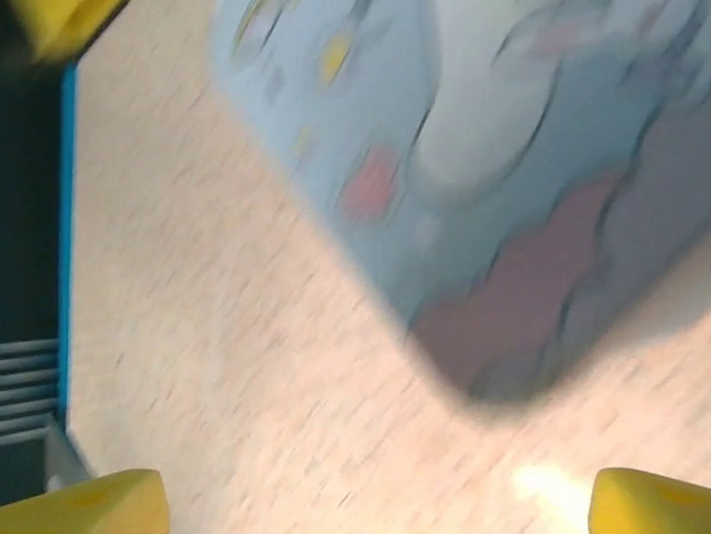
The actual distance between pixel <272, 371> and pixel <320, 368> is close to 4.0cm.
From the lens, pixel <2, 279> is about 56.7cm away.
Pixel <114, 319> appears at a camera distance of 44.8cm.
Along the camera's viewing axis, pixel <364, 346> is 22.3cm out.
